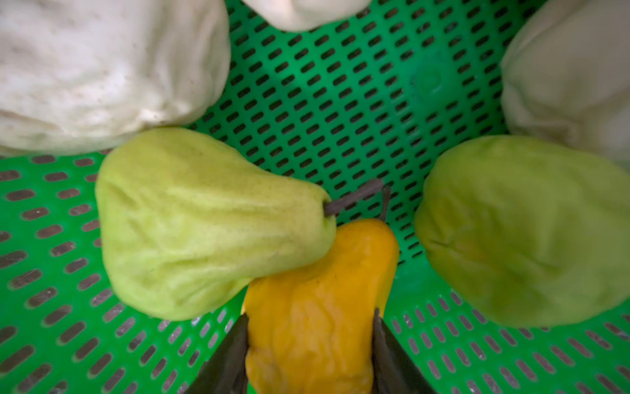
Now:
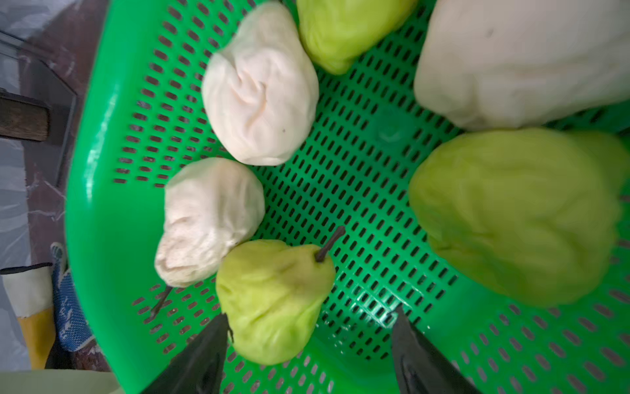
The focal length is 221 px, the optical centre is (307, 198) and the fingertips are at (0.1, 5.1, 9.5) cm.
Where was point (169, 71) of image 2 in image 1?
out of view
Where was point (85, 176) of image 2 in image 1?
out of view
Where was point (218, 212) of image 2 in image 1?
[150, 40]
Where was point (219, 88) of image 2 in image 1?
out of view
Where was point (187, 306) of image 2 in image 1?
[7, 193]
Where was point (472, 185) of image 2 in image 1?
[566, 207]
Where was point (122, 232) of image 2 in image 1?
out of view
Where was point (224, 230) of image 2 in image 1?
[150, 87]
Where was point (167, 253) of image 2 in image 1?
out of view
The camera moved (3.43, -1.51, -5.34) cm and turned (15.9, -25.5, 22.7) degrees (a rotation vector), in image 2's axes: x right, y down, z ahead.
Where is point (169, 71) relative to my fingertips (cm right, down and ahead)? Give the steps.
Same point in image 1: out of view, so can't triangulate
Depth by eye ≈ 13.3 cm
Right of the camera ≈ -8.3 cm
Down from the camera ≈ -7.1 cm
From the fingertips = (right, down, depth) − fingertips = (-8.3, -7.1, 13.3) − (0.1, 5.1, 9.5) = (-8.4, -12.2, 3.8) cm
Is that point where the fingertips would close? no
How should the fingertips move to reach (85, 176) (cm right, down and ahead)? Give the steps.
Same point in image 1: out of view, so can't triangulate
Depth by eye ≈ 13.8 cm
Right of the camera = (x − centre x) × depth ÷ focal length = (85 − 307) × 13.8 ÷ 221 = -13.9 cm
Down from the camera = (y − centre y) × depth ÷ focal length = (176 − 198) × 13.8 ÷ 221 = -1.4 cm
From the fingertips = (right, down, depth) − fingertips = (-13.9, -1.4, 13.8) − (0.1, 5.1, 9.5) = (-14.0, -6.5, 4.3) cm
Is that point where the fingertips would close? no
